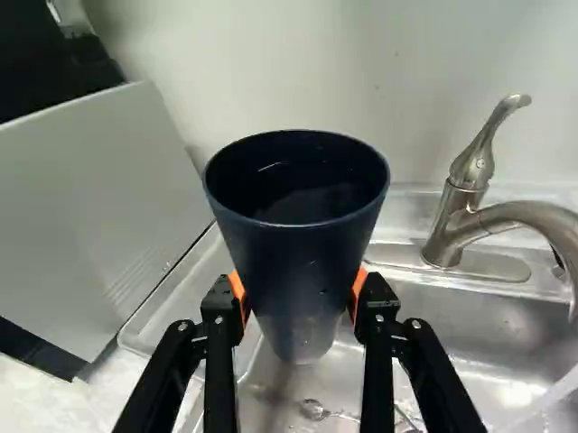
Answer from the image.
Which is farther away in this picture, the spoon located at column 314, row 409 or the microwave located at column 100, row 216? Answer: the spoon
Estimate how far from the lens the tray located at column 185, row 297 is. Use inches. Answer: 15.8 inches
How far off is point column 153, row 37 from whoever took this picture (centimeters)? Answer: 36.0 centimeters
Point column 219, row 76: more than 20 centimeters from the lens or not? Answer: yep
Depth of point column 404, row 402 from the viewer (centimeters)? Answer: 40.2 centimeters
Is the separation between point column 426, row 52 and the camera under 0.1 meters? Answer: nope
